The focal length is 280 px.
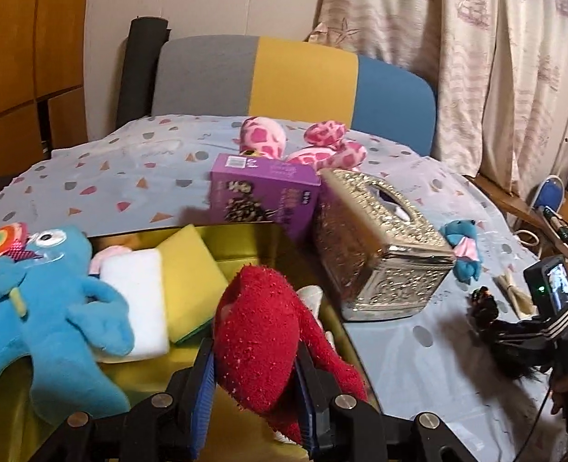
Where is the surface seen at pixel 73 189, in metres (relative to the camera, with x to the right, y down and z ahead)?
(-0.387, -0.094, 0.419)

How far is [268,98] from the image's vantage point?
3.133ft

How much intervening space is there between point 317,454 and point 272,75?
1081mm

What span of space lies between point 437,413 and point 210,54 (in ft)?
3.841

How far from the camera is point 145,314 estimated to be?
188 mm

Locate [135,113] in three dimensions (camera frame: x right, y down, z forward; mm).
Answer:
(-601, -522, 998)

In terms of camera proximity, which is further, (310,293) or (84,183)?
(84,183)

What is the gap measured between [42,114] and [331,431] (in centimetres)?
136.7

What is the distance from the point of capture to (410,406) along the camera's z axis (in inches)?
8.14

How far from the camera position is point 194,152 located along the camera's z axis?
23.54 inches

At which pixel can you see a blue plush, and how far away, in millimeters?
(34, 315), 123 millimeters

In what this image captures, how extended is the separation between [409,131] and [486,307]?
35.21 inches

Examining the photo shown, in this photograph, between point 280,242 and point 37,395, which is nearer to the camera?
point 37,395

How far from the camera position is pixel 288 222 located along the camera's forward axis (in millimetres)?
327

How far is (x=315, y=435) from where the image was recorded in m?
0.060

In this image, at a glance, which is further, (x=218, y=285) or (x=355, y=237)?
(x=355, y=237)

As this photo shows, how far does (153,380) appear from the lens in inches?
7.41

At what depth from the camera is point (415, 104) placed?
986 millimetres
